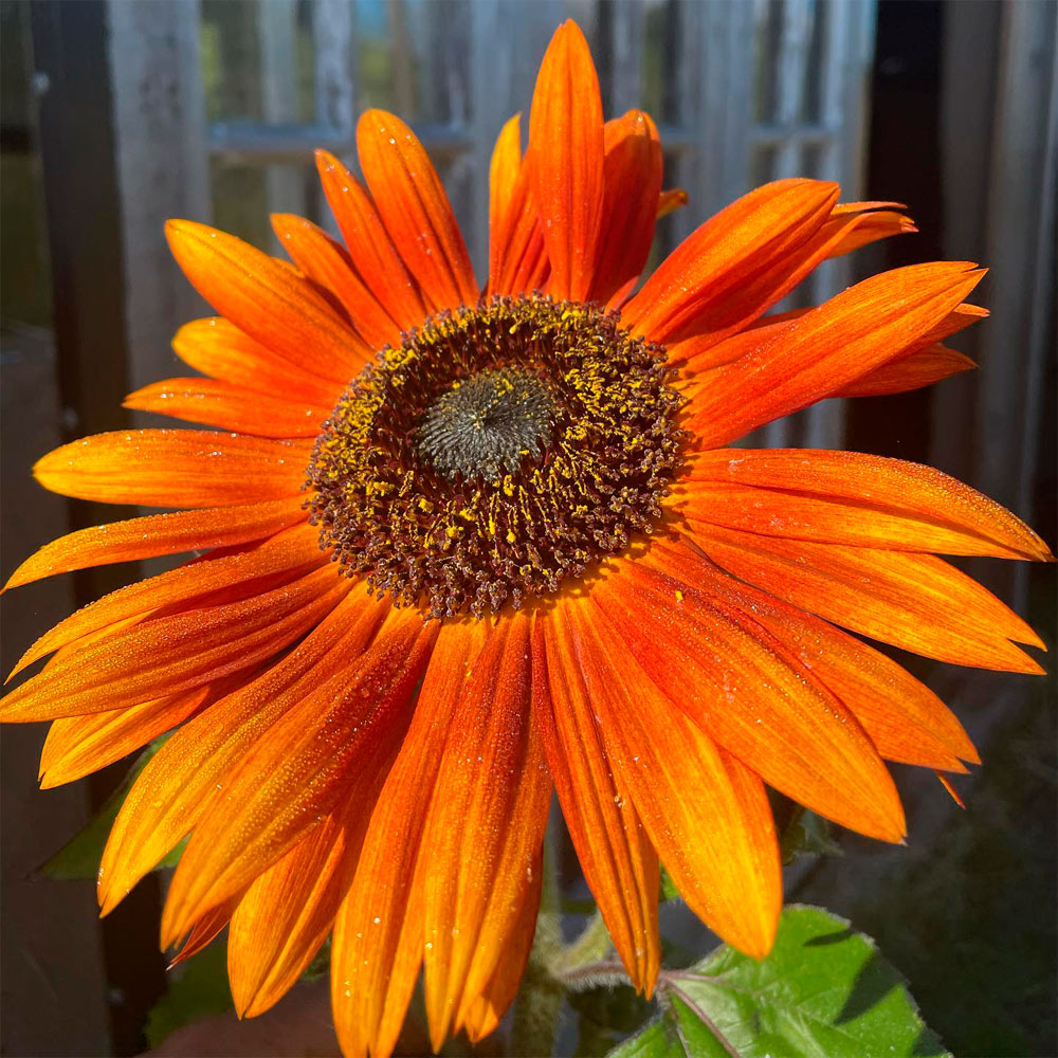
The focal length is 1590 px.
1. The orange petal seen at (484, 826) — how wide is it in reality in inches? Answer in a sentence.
The span of the orange petal seen at (484, 826) from edge to edge is 0.6 in.
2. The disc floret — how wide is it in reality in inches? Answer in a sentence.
The span of the disc floret from edge to edge is 2.4 in.
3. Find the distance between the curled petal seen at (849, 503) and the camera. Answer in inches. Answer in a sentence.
The curled petal seen at (849, 503) appears at a camera distance of 8.3 in.
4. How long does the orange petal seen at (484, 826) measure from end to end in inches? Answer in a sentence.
In the real world, the longest dimension of the orange petal seen at (484, 826) is about 2.2 in.
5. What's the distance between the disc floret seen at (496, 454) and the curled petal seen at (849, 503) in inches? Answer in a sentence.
Between the disc floret seen at (496, 454) and the curled petal seen at (849, 503), the distance is 2.4 in.
